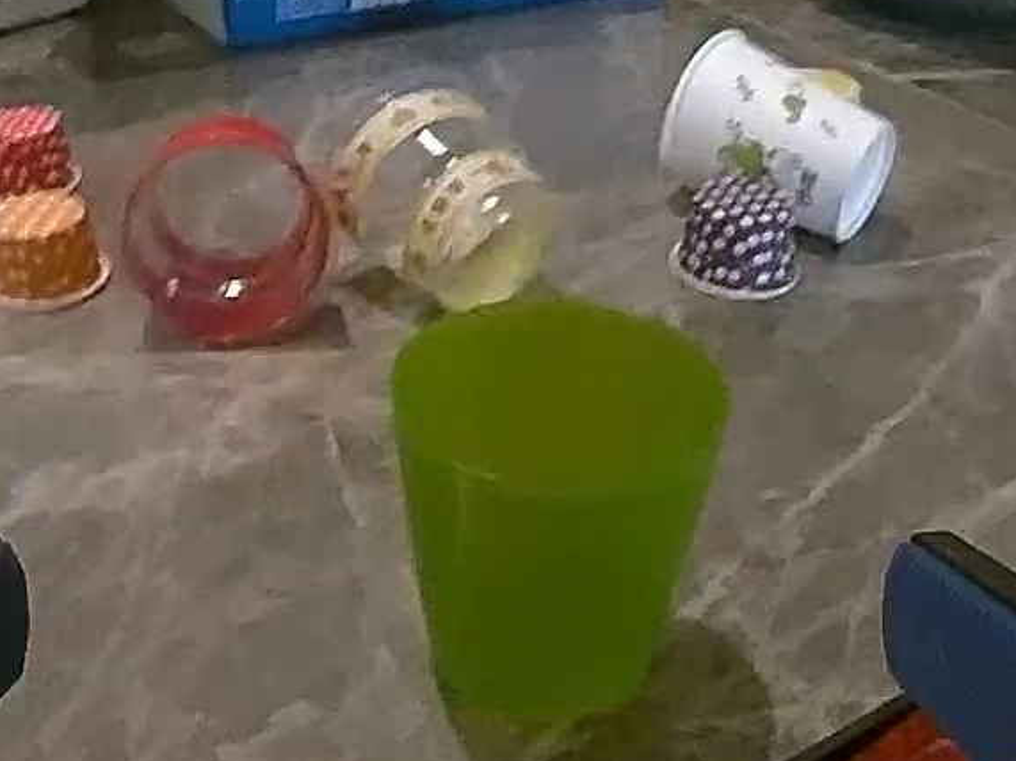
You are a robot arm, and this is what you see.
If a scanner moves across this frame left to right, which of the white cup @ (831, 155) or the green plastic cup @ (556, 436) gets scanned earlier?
the green plastic cup
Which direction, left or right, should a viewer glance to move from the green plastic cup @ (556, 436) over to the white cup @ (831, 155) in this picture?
right
